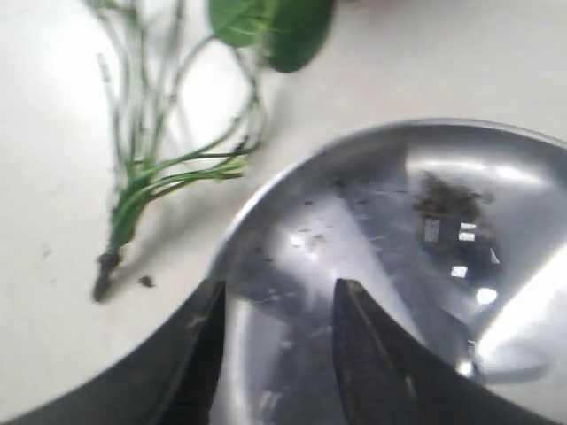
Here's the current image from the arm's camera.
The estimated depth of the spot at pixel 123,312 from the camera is 10.6in.
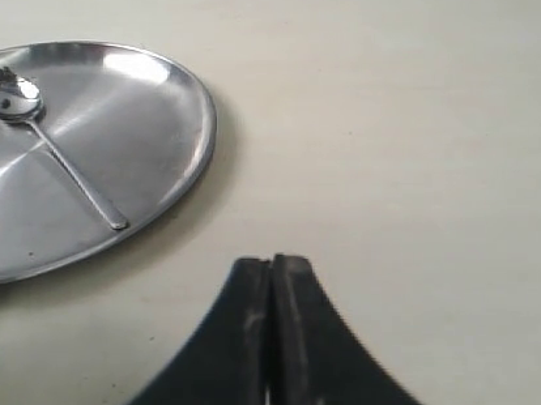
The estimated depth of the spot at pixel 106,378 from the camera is 12.3in.
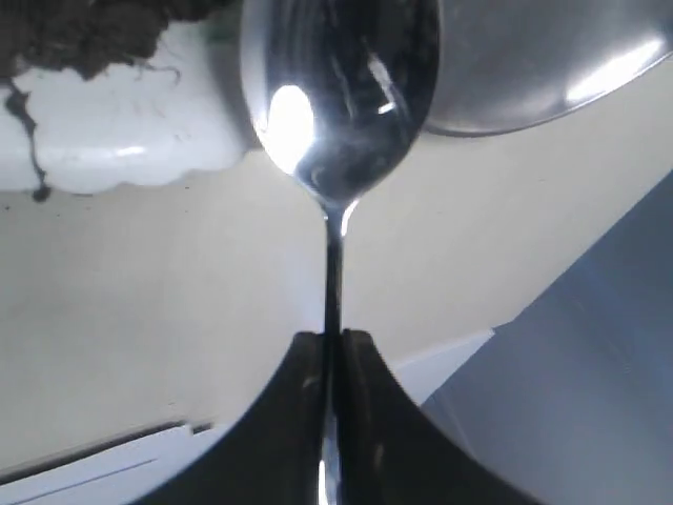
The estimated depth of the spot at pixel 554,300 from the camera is 39.2in.
